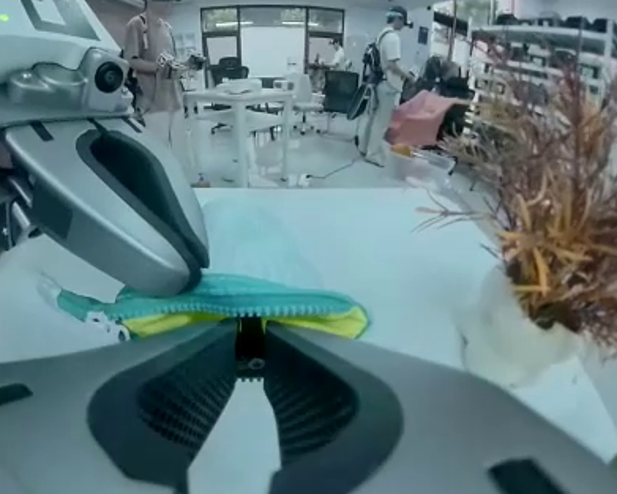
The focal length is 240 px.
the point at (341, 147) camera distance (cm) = 296
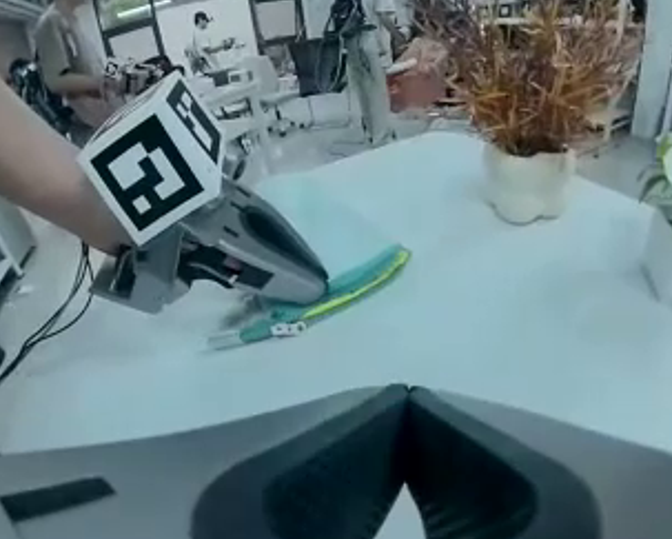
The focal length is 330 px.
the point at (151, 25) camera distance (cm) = 384
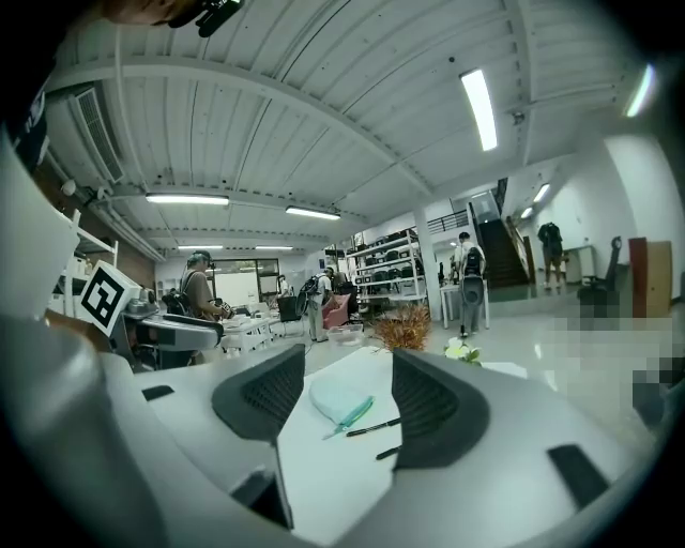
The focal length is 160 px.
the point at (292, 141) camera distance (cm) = 160
